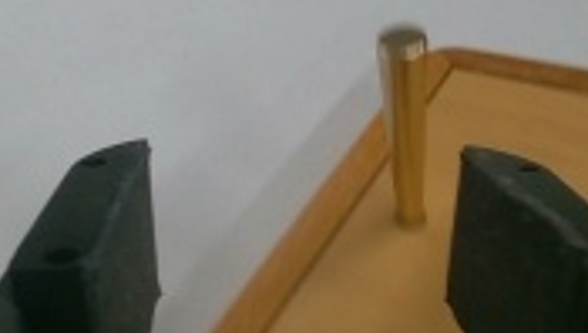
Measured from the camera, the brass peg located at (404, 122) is 5.2 in away.
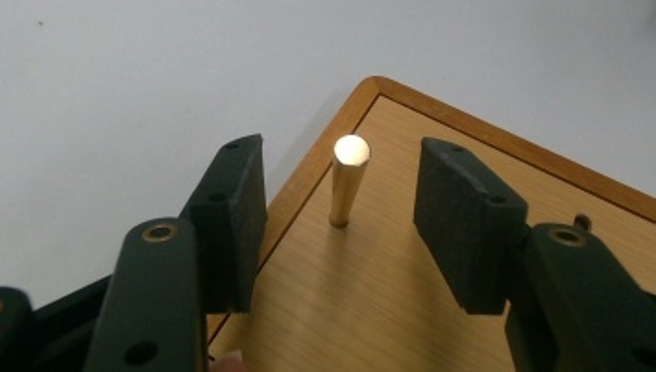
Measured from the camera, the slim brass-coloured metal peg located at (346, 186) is 4.0 in away.
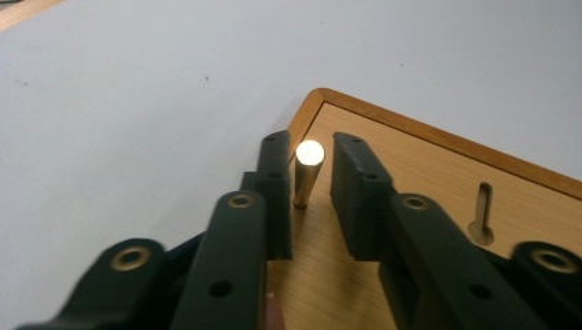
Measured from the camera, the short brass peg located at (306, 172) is 3.8 in away.
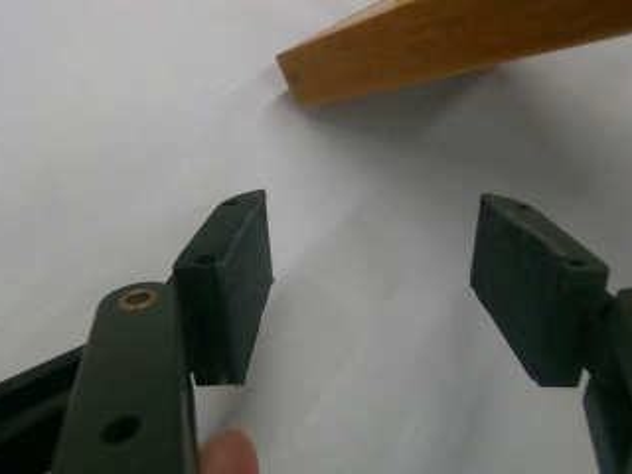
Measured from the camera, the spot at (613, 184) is 6.9 in away.
